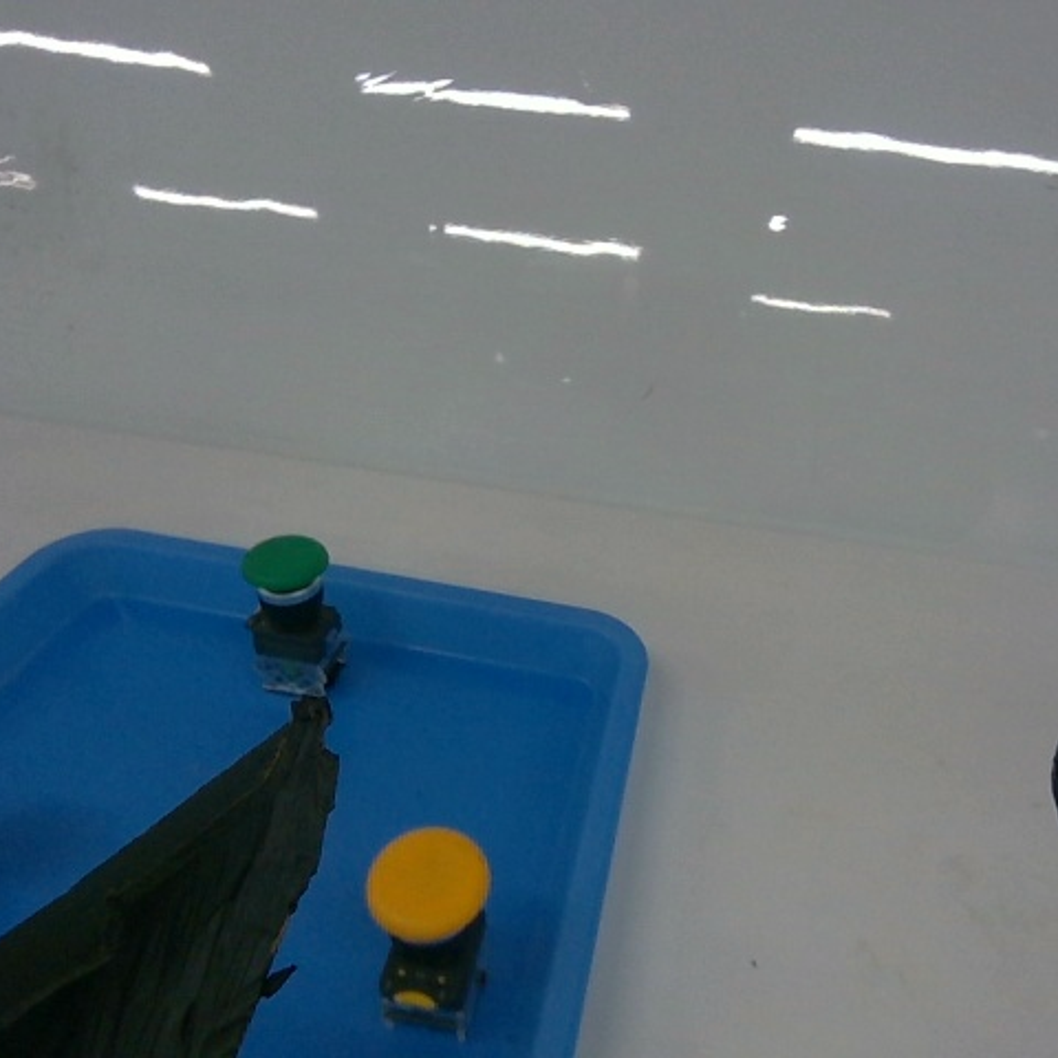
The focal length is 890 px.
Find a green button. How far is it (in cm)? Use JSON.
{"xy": [283, 563], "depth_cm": 39.8}
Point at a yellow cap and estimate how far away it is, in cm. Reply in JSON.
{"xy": [430, 880], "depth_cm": 27.7}
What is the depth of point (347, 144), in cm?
56.6
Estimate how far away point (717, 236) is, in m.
0.561
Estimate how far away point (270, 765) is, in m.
0.088
